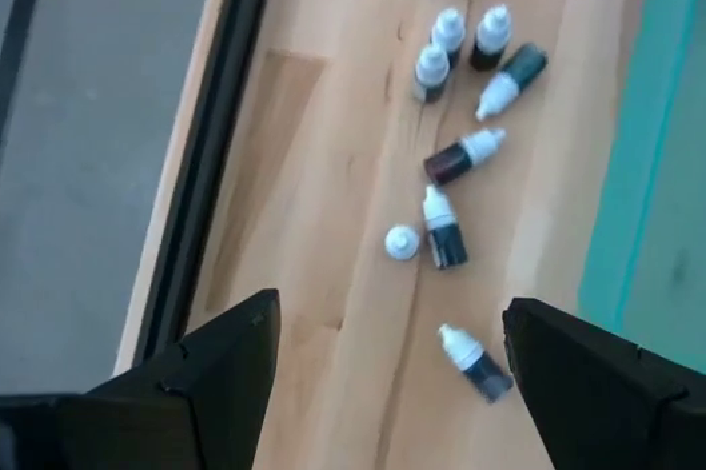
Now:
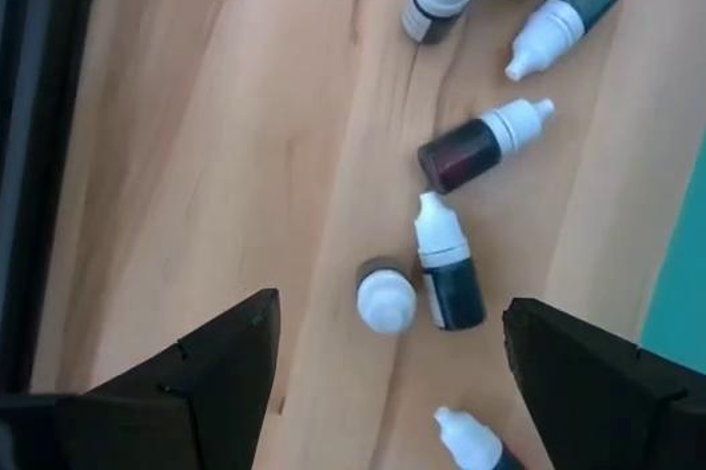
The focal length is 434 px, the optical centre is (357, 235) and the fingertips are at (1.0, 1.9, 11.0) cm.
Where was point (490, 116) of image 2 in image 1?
[465, 140]
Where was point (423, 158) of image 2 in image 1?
[427, 166]
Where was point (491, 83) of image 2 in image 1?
[469, 123]
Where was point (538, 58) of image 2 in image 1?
[492, 107]
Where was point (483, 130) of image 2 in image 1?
[460, 148]
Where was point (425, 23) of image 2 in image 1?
[423, 92]
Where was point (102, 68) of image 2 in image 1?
[247, 124]
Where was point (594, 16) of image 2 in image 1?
[524, 82]
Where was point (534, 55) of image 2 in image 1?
[490, 106]
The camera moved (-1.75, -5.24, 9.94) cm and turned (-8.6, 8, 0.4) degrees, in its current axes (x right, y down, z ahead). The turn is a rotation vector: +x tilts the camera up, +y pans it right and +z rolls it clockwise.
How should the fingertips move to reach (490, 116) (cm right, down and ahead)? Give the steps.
Same point in image 1: (465, 140)
Lens distortion: small
Corrected for the turn = (465, 140) rotated by (8.6, -8, -0.4) degrees = (405, 72)
Parallax in x = 405 - 490 = -85 px
Pixels from centre = 405 - 357 = 48 px
Depth = (focal length · move right - pixels from centre · move ahead) / parallax = (434 · (-1.75) - 48 · 9.94) / (-85) = (-759.5 - 477.12) / (-85) = -1236.62 / (-85) = 14.5 cm
Right of the camera = (x - centre x) · depth / focal length = (490 - 357) · 14.5 / 434 = 4.4 cm
Down from the camera = (y - centre y) · depth / focal length = (116 - 235) · 14.5 / 434 = -4.0 cm
From the fingertips = (right, down, depth) - fingertips = (4.4, -4.0, 14.5) - (1.0, 1.9, 11.0) = (3.4, -5.9, 3.5) cm
Between the fingers? no
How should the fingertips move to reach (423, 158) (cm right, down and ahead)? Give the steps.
Same point in image 1: (427, 166)
Lens distortion: small
Corrected for the turn = (427, 166) rotated by (8.6, -8, -0.4) degrees = (366, 98)
Parallax in y = 98 - 158 = -60 px
Pixels from centre = 98 - 235 = -137 px
Depth = (focal length · move down - pixels from centre · move ahead) / parallax = (434 · (-5.24) - (-137) · 9.94) / (-60) = (-2274.16 - (-1361.78)) / (-60) = -912.38 / (-60) = 15.2 cm
Right of the camera = (x - centre x) · depth / focal length = (423 - 357) · 15.2 / 434 = 2.3 cm
Down from the camera = (y - centre y) · depth / focal length = (158 - 235) · 15.2 / 434 = -2.7 cm
From the fingertips = (right, down, depth) - fingertips = (2.3, -2.7, 15.2) - (1.0, 1.9, 11.0) = (1.3, -4.6, 4.2) cm
Between the fingers? no
